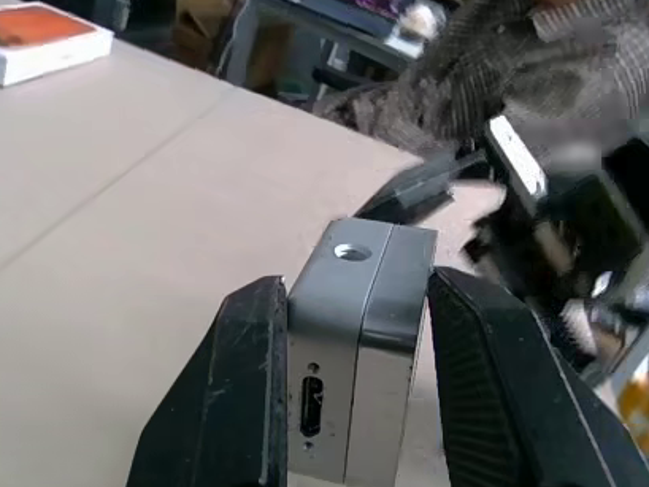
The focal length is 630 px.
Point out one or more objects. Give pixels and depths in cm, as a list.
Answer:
- person [549, 8]: 94.4 cm

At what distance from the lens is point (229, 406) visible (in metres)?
0.065

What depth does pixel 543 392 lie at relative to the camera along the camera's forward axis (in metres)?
0.065

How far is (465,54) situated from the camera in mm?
1018

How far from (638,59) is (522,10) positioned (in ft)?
0.657

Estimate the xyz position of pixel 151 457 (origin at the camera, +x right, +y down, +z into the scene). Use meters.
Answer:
(-0.017, 0.021, 0.061)

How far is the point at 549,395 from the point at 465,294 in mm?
25

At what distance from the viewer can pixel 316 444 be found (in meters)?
0.104

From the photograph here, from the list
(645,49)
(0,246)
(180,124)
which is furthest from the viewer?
(645,49)

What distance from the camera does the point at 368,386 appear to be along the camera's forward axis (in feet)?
0.321

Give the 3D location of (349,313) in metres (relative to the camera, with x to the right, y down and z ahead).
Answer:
(0.004, 0.011, 0.096)

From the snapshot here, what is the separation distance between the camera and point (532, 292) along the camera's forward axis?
0.804 feet

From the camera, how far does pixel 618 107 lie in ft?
2.824

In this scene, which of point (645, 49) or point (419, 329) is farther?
point (645, 49)

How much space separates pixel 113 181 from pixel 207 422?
0.419 meters

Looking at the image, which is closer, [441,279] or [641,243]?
[441,279]

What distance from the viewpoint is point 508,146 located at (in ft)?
0.781

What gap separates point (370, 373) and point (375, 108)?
0.985m
